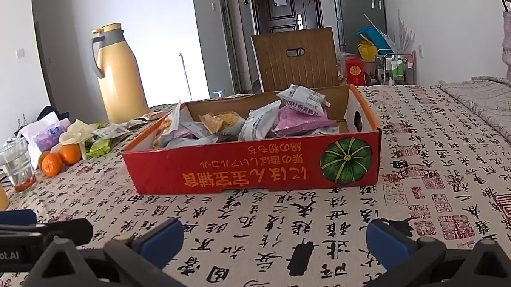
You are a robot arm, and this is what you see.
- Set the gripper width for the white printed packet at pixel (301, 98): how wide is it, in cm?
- ~3.0 cm
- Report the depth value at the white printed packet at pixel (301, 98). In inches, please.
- ~13.1 in
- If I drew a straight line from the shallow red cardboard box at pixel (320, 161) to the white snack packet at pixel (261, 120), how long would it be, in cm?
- ~9.7 cm
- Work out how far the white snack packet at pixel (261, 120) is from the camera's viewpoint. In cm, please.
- ~35.2 cm
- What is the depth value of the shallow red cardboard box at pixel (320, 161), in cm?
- ~30.2 cm
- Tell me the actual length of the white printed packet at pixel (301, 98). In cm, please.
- ~5.3 cm
